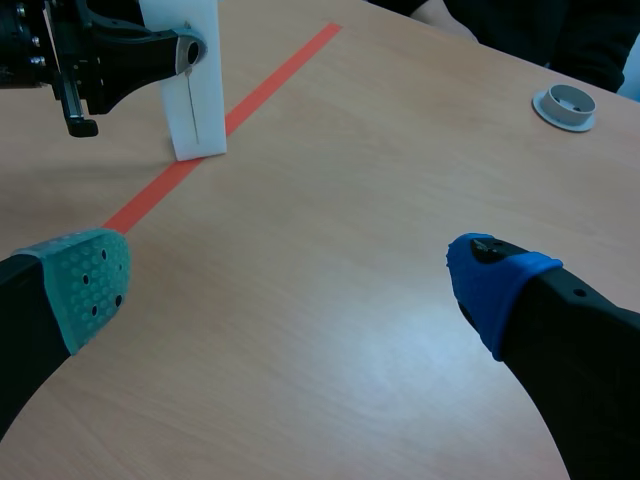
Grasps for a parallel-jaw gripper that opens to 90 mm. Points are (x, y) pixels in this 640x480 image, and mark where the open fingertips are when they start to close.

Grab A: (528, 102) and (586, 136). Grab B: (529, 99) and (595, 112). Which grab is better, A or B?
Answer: B

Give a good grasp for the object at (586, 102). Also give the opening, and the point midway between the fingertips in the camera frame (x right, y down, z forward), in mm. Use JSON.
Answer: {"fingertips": [[536, 92], [595, 124]], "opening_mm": 81, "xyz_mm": [303, -165, 490]}

